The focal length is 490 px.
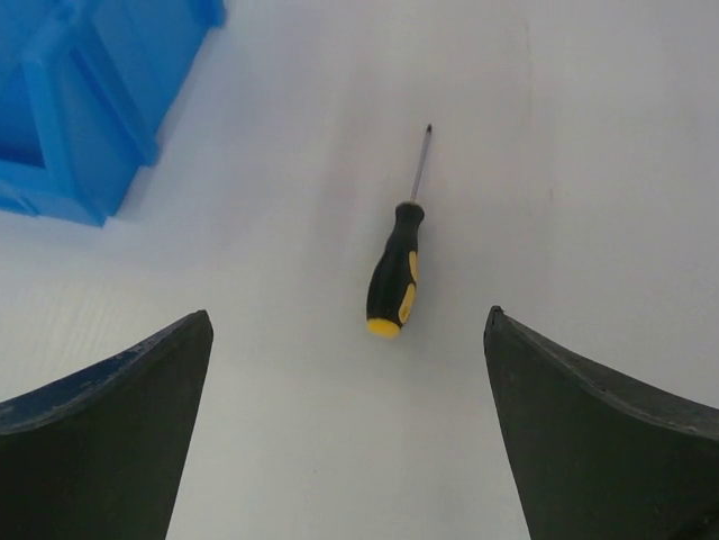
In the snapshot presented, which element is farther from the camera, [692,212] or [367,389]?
[692,212]

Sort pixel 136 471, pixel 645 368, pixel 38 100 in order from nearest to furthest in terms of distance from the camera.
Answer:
pixel 136 471, pixel 38 100, pixel 645 368

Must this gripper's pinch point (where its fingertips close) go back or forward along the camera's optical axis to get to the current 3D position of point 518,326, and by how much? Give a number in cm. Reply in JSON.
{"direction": "back", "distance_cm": 2.1}

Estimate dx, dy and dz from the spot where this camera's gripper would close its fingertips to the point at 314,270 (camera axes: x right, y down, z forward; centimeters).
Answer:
(-2.3, -1.7, 14.0)

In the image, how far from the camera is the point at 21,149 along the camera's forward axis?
12.78 inches

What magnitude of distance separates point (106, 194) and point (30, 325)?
8.7cm

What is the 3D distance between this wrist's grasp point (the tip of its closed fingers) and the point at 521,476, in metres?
0.06

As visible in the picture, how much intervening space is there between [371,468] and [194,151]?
231 mm

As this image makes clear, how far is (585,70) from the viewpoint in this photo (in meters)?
0.36

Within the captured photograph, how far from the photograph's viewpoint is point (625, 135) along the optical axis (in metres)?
0.34

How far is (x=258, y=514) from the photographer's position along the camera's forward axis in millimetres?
234

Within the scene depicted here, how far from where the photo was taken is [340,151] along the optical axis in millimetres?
327

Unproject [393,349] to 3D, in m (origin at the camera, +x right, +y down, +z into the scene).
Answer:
(0.019, 0.044, 0.270)

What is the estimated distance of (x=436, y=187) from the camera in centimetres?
31.5

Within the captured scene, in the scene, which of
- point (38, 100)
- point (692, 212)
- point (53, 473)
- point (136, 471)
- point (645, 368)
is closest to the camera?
point (53, 473)

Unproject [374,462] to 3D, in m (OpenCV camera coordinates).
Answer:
(0.008, 0.097, 0.245)

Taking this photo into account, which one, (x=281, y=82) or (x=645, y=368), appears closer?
(x=645, y=368)

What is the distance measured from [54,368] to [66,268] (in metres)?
0.06

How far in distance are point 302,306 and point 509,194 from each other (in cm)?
15.1

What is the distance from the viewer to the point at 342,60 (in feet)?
1.19

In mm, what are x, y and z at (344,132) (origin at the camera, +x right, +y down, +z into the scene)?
(-11, -95, 334)

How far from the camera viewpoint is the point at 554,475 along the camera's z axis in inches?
3.89

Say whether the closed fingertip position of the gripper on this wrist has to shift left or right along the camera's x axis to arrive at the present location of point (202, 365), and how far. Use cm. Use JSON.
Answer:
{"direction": "left", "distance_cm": 4.2}

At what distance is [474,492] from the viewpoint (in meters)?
0.24

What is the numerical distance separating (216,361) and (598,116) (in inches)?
11.94

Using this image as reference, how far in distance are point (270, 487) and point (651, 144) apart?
32.5cm

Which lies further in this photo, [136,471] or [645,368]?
[645,368]
